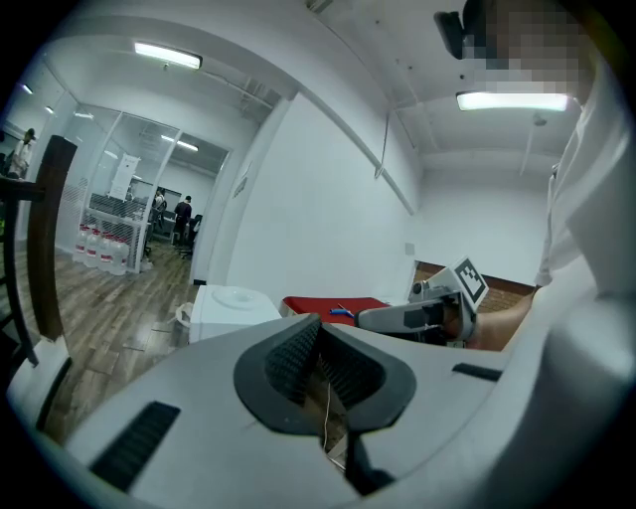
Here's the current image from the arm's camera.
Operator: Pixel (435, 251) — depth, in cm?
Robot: 203 centimetres
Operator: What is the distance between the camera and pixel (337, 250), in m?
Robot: 1.21 metres
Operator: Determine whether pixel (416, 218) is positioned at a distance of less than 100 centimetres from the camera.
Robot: no
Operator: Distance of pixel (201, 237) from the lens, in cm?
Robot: 203 centimetres
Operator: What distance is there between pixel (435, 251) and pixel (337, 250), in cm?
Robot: 191 centimetres
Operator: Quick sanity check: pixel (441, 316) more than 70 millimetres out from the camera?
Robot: yes
